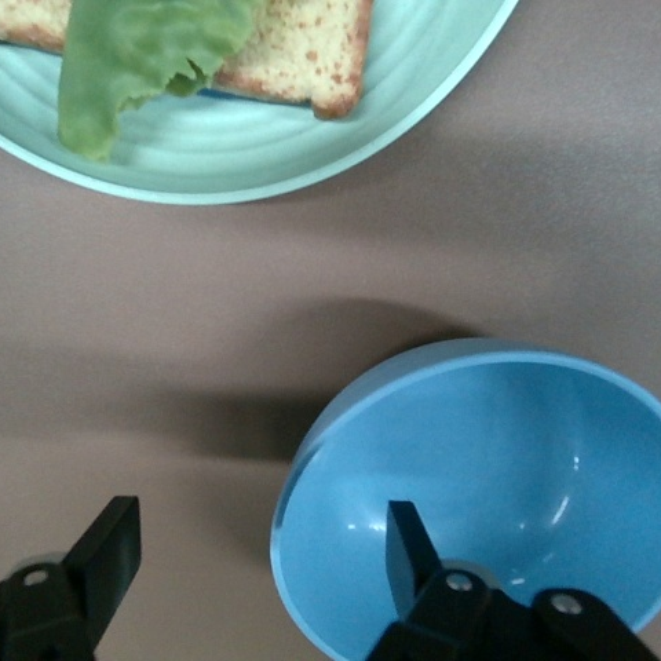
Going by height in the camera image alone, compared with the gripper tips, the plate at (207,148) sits higher.
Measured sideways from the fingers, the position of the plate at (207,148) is 0.018 m to the left.
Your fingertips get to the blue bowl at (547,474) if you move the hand 0.110 m to the right, 0.003 m up and 0.047 m forward.
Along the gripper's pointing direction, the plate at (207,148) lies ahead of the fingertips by 0.015 m.
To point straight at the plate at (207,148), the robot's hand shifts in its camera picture up.
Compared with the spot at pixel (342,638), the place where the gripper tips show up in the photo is higher.
